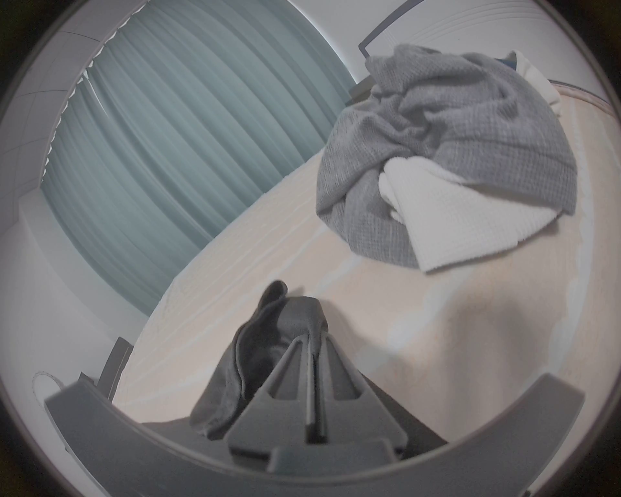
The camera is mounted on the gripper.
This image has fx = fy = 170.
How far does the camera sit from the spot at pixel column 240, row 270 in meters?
The camera is separated from the spot at pixel column 240, row 270 by 0.291 m.
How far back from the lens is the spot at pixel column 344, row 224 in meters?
Along the camera's viewing axis, the spot at pixel column 344, row 224 is 0.148 m out.
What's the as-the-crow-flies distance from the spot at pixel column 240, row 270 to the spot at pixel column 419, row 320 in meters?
The Euclidean distance from the spot at pixel column 240, row 270 to the spot at pixel column 419, row 320 measures 0.283 m.
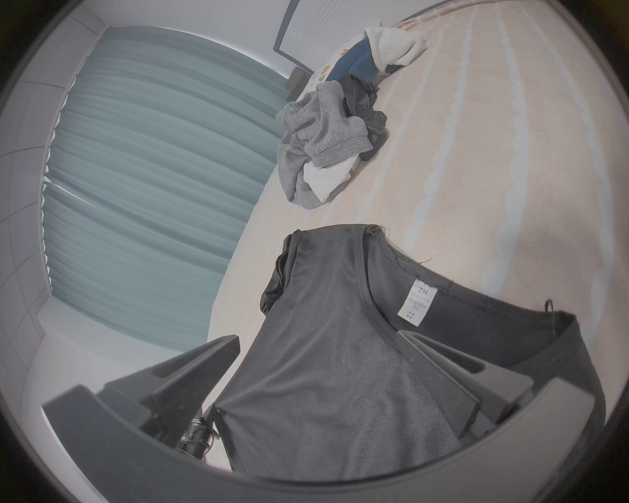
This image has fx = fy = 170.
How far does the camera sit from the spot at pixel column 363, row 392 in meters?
The camera is separated from the spot at pixel column 363, row 392 by 0.113 m.
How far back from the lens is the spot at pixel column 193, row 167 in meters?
Along the camera's viewing axis, the spot at pixel column 193, row 167 is 1.093 m out.
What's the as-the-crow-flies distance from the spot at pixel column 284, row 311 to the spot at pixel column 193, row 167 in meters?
The Euclidean distance from the spot at pixel column 284, row 311 to the spot at pixel column 193, row 167 measures 1.447 m.
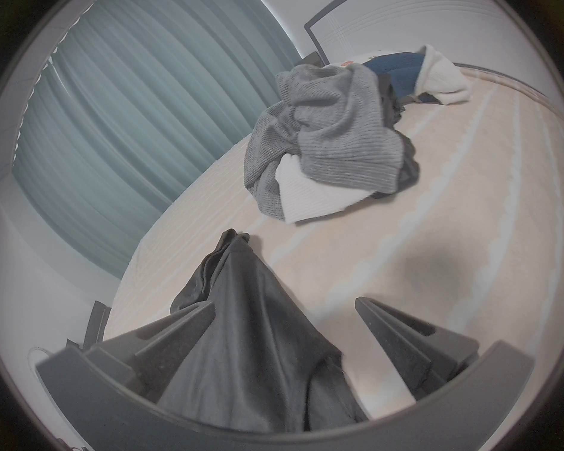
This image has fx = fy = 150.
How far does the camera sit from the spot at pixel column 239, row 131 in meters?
The camera is separated from the spot at pixel column 239, row 131 by 1.115 m.
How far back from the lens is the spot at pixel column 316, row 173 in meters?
Along the camera's viewing axis, the spot at pixel column 316, row 173 is 0.125 m out.
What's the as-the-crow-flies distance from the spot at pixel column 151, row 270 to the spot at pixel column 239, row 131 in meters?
The Euclidean distance from the spot at pixel column 151, row 270 to the spot at pixel column 239, row 131 measures 1.164 m.
